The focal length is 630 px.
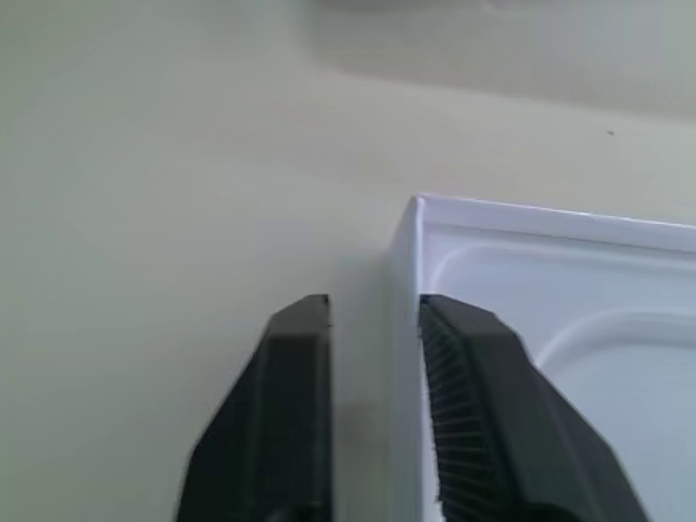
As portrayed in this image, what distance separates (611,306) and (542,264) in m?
0.02

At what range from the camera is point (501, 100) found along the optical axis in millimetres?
170

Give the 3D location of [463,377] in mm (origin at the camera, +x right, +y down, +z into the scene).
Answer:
(13, 13, 72)

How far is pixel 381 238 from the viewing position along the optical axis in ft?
0.43

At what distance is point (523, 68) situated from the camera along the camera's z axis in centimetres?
17.9

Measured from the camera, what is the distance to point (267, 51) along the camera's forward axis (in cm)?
16.4

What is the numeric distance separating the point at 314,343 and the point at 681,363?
8.2cm

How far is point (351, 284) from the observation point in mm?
125

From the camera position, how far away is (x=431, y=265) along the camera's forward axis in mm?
122

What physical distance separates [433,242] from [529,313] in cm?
2.3

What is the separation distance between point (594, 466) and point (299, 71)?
0.13 m

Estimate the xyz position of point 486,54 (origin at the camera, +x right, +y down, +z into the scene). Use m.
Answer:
(0.039, -0.059, 0.179)

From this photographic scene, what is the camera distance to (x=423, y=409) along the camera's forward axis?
9.7cm

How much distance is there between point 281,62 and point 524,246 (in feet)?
0.27

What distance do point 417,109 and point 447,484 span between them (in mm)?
109

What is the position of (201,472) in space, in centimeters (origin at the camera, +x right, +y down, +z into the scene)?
(-1.5, 2.2, 6.5)

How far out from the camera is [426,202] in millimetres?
123

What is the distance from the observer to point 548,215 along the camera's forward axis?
12.2 cm
